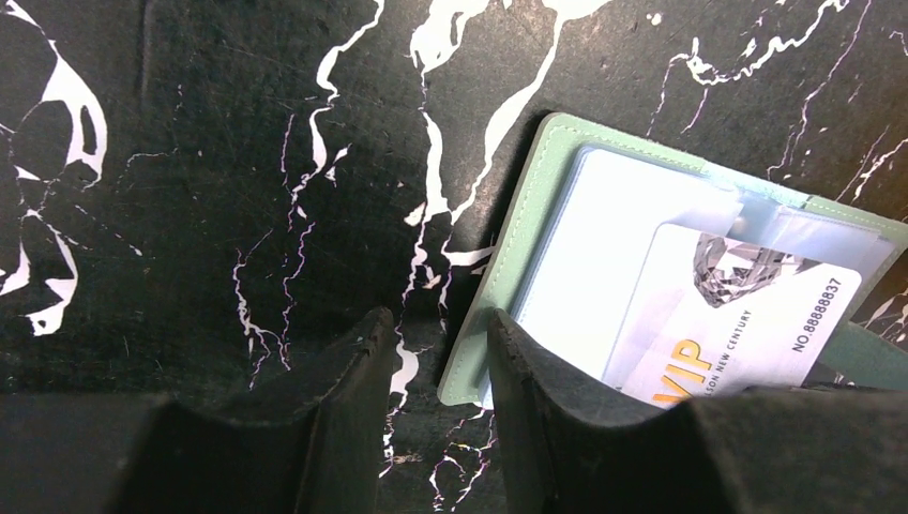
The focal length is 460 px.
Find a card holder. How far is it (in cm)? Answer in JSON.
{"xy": [565, 134], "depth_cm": 13.0}
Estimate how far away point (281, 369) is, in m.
0.15
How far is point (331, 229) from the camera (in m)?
0.13
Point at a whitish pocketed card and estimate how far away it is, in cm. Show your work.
Pixel: (739, 304)
Opposite edges: (630, 306), (818, 354)
Apparent size = sqrt((818 - 630)^2 + (354 - 306)^2) = 194 px
Actual size ≈ 6.1 cm
Distance from the camera = focal length * actual size / apparent size = 460 * 6.1 / 194 = 14.5 cm
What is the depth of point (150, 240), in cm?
12.5
